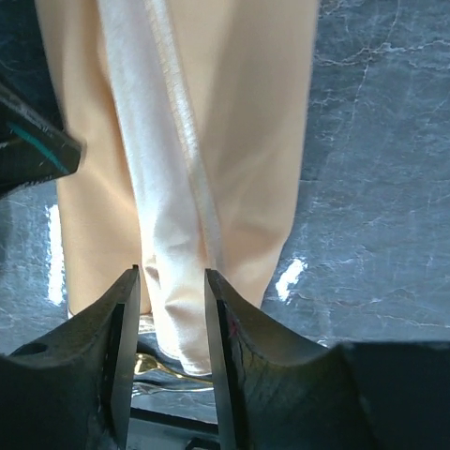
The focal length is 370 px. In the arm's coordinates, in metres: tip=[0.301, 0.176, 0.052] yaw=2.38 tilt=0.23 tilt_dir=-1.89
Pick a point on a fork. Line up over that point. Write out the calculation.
Fork: pixel (142, 388)
Spot straight below the gripper: (175, 252)
Offset right in the image ≈ -0.031 m
Offset up in the image ≈ -0.182 m
Image right, in the arm's axes = (cos(yaw), sin(yaw)) = (cos(2.38), sin(2.38)) = (-0.724, 0.690)
Image up, in the arm's axes = (-sin(yaw), cos(yaw)) = (-0.690, -0.724)
Move = offset right × image right + offset up × image up = -0.031 × (-0.724, 0.690) + (-0.182) × (-0.690, -0.724) = (0.148, 0.110) m
New position = tip + move = (0.301, 0.176) + (0.148, 0.110) = (0.449, 0.286) m
Distance to move = √(0.148² + 0.110²) = 0.184 m
Lined up before the move (within 0.02 m)? 0.184 ≥ 0.02, so no
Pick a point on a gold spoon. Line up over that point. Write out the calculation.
Gold spoon: pixel (145, 363)
Spot straight below the gripper: (175, 252)
Offset right in the image ≈ -0.024 m
Offset up in the image ≈ -0.133 m
Image right, in the arm's axes = (cos(yaw), sin(yaw)) = (cos(2.38), sin(2.38)) = (-0.724, 0.690)
Image up, in the arm's axes = (-sin(yaw), cos(yaw)) = (-0.690, -0.724)
Move = offset right × image right + offset up × image up = -0.024 × (-0.724, 0.690) + (-0.133) × (-0.690, -0.724) = (0.109, 0.080) m
New position = tip + move = (0.301, 0.176) + (0.109, 0.080) = (0.410, 0.256) m
Distance to move = √(0.109² + 0.080²) = 0.135 m
Lined up before the move (within 0.02 m)? 0.135 ≥ 0.02, so no
